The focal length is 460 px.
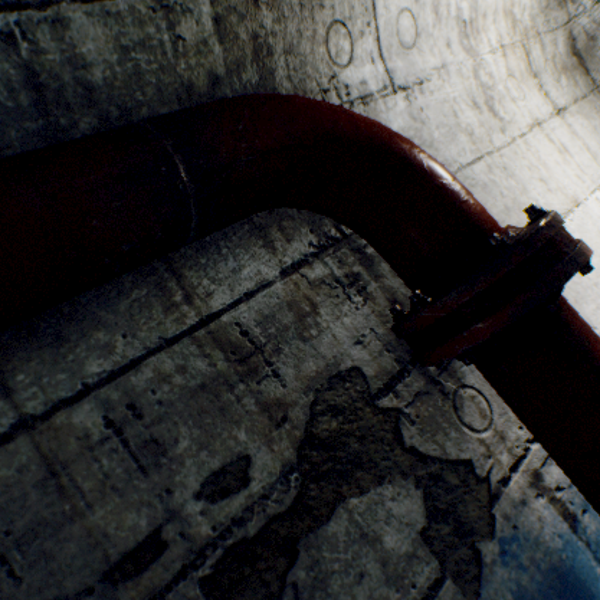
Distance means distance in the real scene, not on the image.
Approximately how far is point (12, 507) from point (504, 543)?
0.95 metres

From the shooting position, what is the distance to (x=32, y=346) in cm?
72

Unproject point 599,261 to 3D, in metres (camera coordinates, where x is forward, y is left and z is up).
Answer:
(1.70, -1.01, 0.13)

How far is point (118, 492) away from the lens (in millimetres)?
710

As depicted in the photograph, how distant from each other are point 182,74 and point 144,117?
0.44 feet

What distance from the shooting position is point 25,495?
0.65 metres

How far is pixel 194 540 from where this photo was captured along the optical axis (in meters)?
0.74

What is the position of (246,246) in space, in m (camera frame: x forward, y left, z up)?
(1.02, 0.12, 0.12)

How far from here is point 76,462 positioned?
27.5 inches

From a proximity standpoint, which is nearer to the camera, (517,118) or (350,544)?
(350,544)

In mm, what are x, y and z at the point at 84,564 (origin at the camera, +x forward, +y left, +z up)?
(649, 327, -400)

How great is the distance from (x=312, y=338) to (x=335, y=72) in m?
0.77

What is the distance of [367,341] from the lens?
109 centimetres

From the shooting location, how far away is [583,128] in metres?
2.14

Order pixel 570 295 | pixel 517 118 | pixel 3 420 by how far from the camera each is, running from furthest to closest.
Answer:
1. pixel 517 118
2. pixel 570 295
3. pixel 3 420

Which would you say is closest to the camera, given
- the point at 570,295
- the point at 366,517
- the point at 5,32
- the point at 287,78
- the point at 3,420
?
the point at 3,420

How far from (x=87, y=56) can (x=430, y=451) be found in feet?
3.45

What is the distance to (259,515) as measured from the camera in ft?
2.63

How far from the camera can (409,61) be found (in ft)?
5.02

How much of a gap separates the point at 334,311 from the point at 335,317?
14mm

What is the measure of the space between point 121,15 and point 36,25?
0.17 metres

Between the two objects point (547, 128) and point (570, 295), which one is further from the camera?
point (547, 128)

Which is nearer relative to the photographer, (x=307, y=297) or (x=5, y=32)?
(x=5, y=32)
